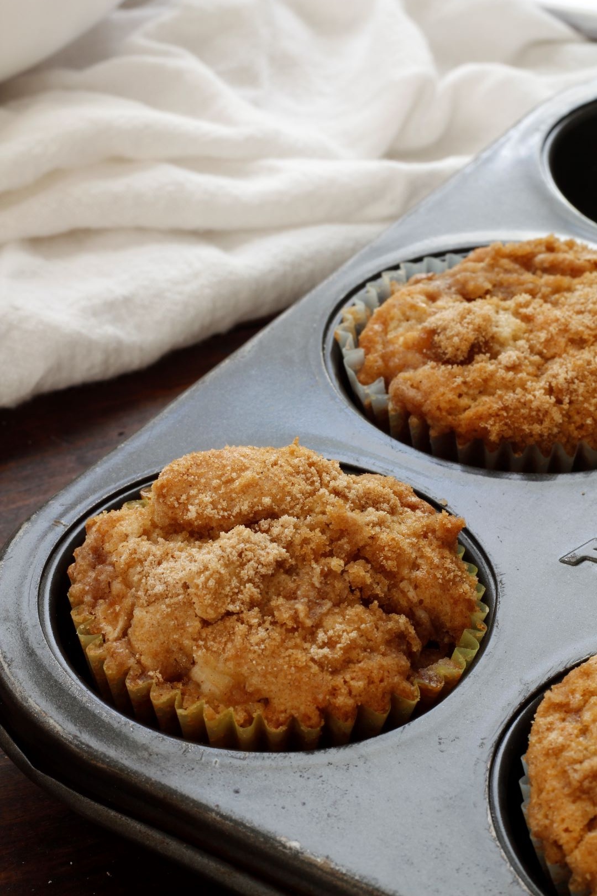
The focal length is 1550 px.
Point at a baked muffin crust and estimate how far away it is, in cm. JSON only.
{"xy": [277, 583], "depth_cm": 25.6}
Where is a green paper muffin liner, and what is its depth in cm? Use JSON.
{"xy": [260, 735], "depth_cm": 24.7}
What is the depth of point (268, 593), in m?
0.26
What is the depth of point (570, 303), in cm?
30.9
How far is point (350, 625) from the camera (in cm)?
25.2
